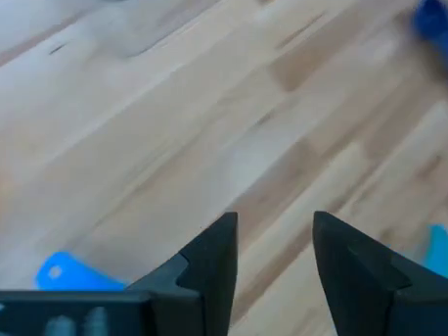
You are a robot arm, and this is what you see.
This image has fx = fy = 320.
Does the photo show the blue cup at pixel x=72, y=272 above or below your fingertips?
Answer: below
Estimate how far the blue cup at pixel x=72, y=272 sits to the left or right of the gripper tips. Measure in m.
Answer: 0.158 to the left
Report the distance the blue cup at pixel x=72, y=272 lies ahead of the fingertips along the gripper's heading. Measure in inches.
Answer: 4.7
